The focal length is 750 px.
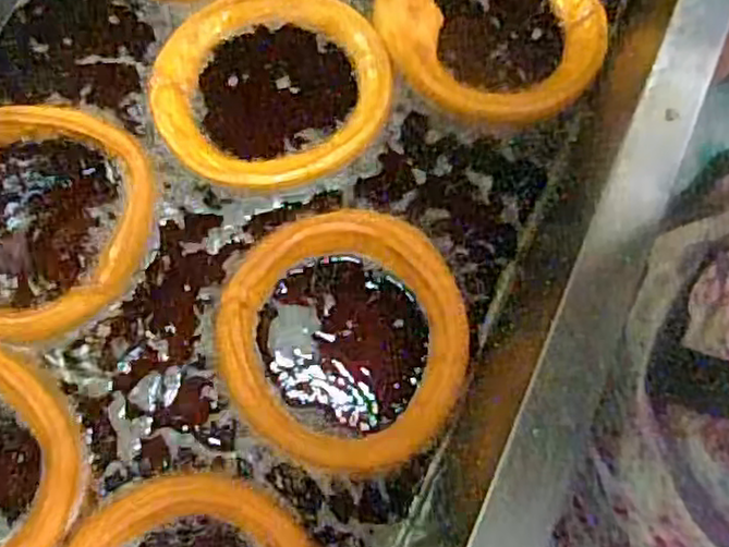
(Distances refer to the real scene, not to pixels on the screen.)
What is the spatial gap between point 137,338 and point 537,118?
37.5cm

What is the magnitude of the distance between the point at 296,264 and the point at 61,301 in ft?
0.594

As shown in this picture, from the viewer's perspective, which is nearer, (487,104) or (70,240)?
(70,240)

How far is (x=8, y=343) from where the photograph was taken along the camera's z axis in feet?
1.695

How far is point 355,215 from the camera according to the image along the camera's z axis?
1.938 feet

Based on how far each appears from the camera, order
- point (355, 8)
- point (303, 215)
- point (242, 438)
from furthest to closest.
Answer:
1. point (355, 8)
2. point (303, 215)
3. point (242, 438)

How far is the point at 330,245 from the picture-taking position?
573mm

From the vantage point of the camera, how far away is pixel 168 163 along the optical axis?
0.582m

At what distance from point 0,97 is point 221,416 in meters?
0.315

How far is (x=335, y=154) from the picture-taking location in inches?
23.85

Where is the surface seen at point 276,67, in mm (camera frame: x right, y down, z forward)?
(-76, -175, 630)

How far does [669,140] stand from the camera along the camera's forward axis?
1.823ft

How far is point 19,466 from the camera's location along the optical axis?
19.73 inches

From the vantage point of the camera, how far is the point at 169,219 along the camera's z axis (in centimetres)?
57.1

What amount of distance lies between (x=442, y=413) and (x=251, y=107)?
0.290 meters

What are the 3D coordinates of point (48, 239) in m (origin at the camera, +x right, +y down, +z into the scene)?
(-0.244, -0.027, 0.549)

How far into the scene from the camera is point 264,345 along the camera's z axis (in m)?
0.557

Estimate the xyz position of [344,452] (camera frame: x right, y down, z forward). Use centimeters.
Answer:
(-1.5, 13.1, 54.5)

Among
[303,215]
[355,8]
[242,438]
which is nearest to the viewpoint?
[242,438]

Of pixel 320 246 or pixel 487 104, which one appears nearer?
pixel 320 246

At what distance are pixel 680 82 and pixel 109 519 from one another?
1.666ft

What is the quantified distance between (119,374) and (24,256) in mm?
118

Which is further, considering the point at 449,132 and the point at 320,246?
the point at 449,132
